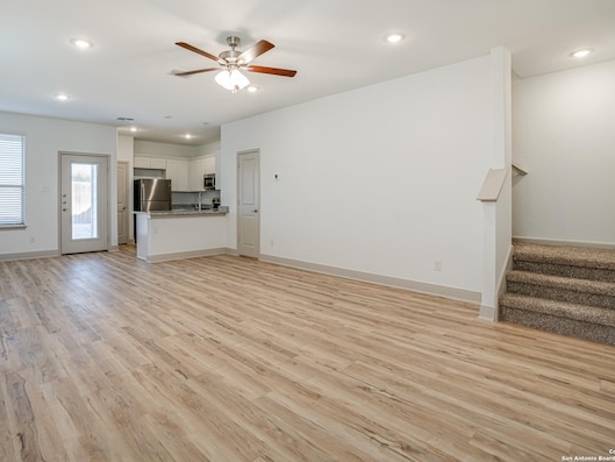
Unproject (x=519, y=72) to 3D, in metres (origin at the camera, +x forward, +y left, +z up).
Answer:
(4.71, -2.62, 1.97)

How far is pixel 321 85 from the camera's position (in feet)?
16.8

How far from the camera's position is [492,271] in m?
3.75

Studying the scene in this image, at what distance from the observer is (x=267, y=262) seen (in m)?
6.79

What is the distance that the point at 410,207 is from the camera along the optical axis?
480 cm

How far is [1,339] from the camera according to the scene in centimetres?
285

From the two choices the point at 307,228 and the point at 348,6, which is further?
the point at 307,228

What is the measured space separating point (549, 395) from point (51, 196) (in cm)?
823

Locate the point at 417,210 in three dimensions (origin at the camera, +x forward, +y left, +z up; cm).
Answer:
(474, -140, 27)

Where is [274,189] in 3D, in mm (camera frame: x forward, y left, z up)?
(6645, 614, 771)

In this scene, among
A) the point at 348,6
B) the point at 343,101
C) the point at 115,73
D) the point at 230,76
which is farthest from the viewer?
the point at 343,101

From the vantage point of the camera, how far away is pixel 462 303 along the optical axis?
429 centimetres

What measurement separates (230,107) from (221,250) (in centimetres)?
300

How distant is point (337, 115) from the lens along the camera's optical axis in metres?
5.54

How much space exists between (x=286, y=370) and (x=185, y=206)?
8747 mm

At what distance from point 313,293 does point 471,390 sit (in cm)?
245

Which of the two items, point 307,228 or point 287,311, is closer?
point 287,311

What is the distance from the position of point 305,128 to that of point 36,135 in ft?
17.3

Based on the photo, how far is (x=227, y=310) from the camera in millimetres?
3811

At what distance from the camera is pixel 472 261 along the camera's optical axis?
431 centimetres

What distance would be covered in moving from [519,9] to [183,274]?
201 inches

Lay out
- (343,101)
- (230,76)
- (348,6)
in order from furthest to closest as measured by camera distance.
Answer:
(343,101), (230,76), (348,6)

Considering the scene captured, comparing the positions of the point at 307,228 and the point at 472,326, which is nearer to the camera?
the point at 472,326
